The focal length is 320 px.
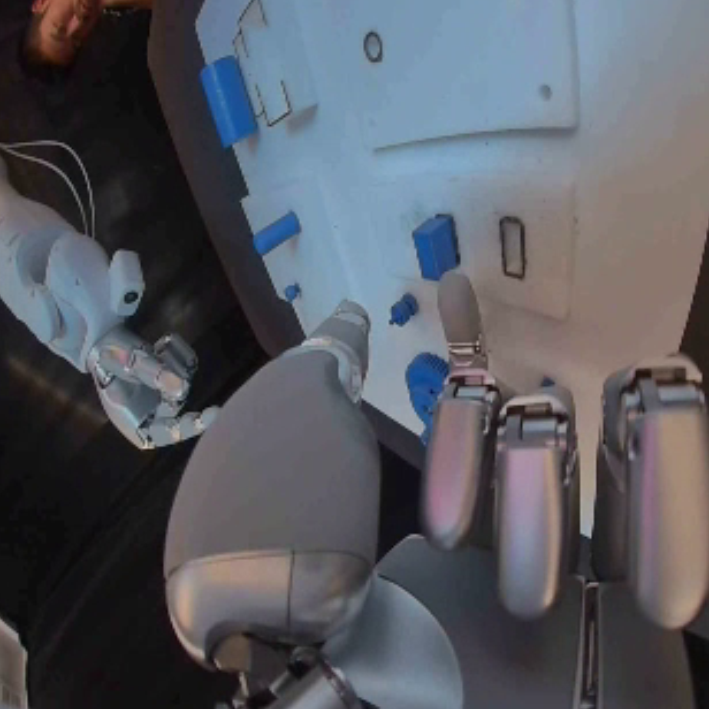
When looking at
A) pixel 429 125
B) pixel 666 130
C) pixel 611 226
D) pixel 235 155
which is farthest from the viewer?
pixel 235 155

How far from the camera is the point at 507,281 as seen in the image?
134 millimetres

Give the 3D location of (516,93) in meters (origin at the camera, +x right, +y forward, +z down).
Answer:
(0.055, 0.088, -0.078)

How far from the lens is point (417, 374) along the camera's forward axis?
0.747 ft

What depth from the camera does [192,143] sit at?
0.40 meters

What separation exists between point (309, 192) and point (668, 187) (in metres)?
0.22

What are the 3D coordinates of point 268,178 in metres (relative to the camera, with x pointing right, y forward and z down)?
(-0.085, 0.276, -0.131)

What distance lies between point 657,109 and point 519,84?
5.0 centimetres

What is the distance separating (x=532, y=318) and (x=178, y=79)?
1.589 feet

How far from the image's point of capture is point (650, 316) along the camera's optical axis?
8.9cm

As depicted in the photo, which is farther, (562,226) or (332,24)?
(332,24)

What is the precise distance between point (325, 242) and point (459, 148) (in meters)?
0.14

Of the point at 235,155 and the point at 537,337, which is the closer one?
the point at 537,337

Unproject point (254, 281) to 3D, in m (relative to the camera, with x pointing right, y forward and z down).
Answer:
(-0.154, 0.466, -0.087)

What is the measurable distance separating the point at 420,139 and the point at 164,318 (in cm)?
114.2

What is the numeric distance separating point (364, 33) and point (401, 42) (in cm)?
2.4

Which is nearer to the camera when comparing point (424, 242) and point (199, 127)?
point (424, 242)

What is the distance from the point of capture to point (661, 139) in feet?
0.20

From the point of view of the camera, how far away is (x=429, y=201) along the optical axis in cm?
14.6

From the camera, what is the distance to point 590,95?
0.07 metres

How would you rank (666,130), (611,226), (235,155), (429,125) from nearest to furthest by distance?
(666,130), (611,226), (429,125), (235,155)

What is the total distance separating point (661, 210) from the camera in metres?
0.07

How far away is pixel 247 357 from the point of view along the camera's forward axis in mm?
1247
